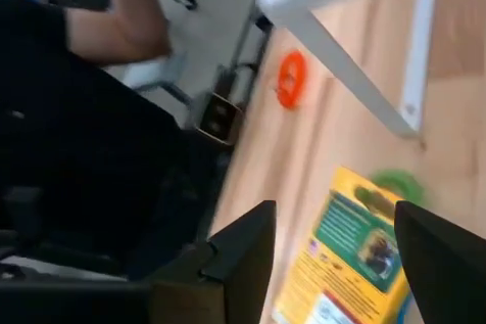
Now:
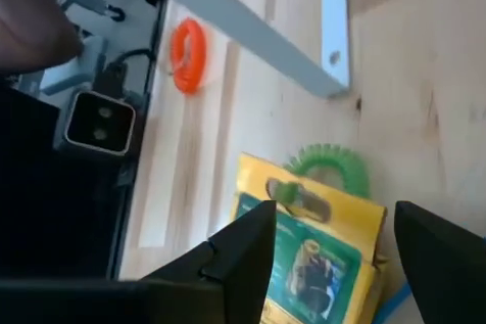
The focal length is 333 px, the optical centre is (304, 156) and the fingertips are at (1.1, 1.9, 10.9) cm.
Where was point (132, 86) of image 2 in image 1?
[237, 91]
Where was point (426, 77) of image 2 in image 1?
[474, 136]
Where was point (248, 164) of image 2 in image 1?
[344, 173]
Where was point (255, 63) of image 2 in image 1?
[348, 98]
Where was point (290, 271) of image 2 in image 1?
[361, 246]
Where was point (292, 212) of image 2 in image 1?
[371, 210]
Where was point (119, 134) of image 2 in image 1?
[225, 128]
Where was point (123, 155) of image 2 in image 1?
[228, 144]
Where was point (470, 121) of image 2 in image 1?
out of view
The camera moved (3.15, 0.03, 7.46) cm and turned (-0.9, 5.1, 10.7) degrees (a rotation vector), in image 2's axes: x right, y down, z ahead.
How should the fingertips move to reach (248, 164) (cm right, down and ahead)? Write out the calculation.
In image 1: (344, 173)
Lens distortion: small
Corrected for the turn = (344, 173) rotated by (0.9, -5.1, -10.7) degrees = (316, 163)
Shift in x = 316 - 248 = 68 px
Pixels from centre = 316 - 304 = 12 px
Depth = (focal length × move right - pixels from centre × move ahead) / shift = (333 × 3.15 - 12 × 7.46) / 68 = (1048.95 - 89.52) / 68 = 959.43 / 68 = 14.1 cm
Right of the camera = (x - centre x) × depth / focal length = (248 - 304) × 14.1 / 333 = -2.4 cm
Down from the camera = (y - centre y) × depth / focal length = (164 - 156) × 14.1 / 333 = 0.3 cm
From the fingertips = (right, down, depth) - fingertips = (-2.4, 0.3, 14.1) - (1.1, 1.9, 10.9) = (-3.5, -1.6, 3.2) cm
Is that point where the fingertips would close? no
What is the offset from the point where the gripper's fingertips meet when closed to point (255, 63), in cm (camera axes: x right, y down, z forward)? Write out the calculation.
In image 1: (348, 98)
Lens distortion: small
Corrected for the turn = (348, 98) rotated by (0.9, -5.1, -10.7) degrees = (306, 89)
Shift in x = 306 - 255 = 51 px
Pixels from centre = 306 - 304 = 2 px
Depth = (focal length × move right - pixels from centre × move ahead) / shift = (333 × 3.15 - 2 × 7.46) / 51 = (1048.95 - 14.92) / 51 = 1034.03 / 51 = 20.3 cm
Right of the camera = (x - centre x) × depth / focal length = (255 - 304) × 20.3 / 333 = -3.0 cm
Down from the camera = (y - centre y) × depth / focal length = (63 - 156) × 20.3 / 333 = -5.7 cm
From the fingertips = (right, down, depth) - fingertips = (-3.0, -5.7, 20.3) - (1.1, 1.9, 10.9) = (-4.1, -7.6, 9.4) cm
Is that point where the fingertips would close? no
